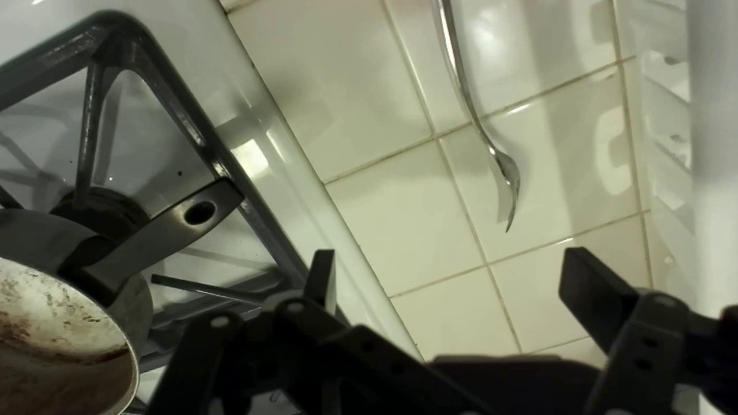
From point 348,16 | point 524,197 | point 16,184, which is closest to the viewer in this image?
point 348,16

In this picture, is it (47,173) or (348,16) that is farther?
(47,173)

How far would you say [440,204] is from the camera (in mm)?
293

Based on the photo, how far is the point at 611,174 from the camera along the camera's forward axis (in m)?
0.281

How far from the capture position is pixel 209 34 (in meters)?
0.235

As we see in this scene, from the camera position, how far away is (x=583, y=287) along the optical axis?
0.473 feet

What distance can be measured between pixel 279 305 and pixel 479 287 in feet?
0.808

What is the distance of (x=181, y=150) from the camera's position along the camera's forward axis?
1.007 feet

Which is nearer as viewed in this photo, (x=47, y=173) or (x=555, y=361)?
(x=555, y=361)

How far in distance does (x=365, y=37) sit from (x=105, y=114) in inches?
7.51

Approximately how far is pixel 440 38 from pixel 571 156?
11.6 centimetres

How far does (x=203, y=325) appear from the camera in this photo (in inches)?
4.14

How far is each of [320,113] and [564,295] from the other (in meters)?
0.170

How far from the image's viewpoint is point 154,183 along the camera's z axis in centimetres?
32.0

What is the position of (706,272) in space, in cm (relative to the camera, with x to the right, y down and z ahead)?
(14.3, 2.7, 18.1)

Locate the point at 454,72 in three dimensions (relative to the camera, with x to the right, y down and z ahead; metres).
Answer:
(0.048, -0.080, 0.245)

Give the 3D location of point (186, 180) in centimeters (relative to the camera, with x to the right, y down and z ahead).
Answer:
(-14.0, -2.3, 32.0)

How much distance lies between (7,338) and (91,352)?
0.188 ft

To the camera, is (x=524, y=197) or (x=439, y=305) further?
(x=439, y=305)

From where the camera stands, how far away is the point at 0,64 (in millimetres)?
246

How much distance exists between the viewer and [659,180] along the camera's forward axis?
27.5 centimetres

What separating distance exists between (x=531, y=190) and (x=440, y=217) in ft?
0.209

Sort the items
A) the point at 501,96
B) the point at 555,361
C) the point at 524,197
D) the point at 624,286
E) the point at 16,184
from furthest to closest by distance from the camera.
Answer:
1. the point at 16,184
2. the point at 524,197
3. the point at 501,96
4. the point at 624,286
5. the point at 555,361
